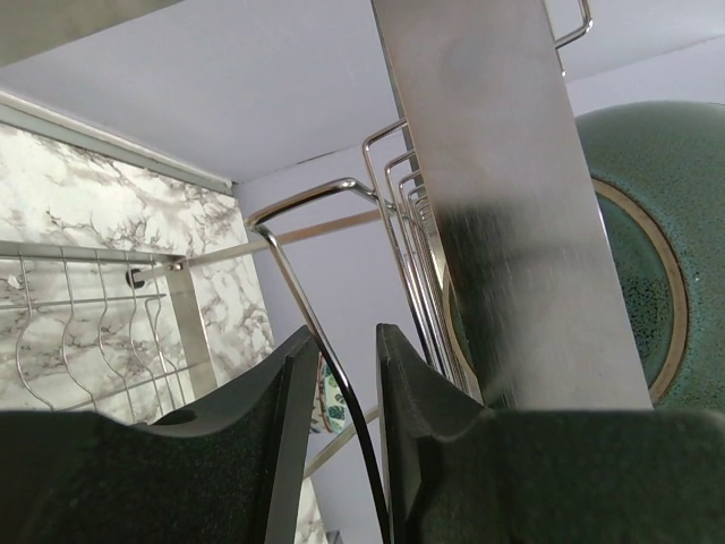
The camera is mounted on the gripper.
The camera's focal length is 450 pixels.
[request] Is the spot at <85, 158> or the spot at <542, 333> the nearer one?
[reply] The spot at <542, 333>
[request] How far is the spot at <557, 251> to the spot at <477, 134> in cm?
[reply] 3.2 cm
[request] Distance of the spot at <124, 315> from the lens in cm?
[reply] 48.0 cm
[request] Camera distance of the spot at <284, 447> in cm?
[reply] 8.7 cm
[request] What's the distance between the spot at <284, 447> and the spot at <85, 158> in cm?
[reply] 52.5 cm
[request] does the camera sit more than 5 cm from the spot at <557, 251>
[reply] Yes
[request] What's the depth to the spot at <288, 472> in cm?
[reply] 9.2 cm
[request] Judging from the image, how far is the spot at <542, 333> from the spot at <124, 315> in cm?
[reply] 48.9 cm
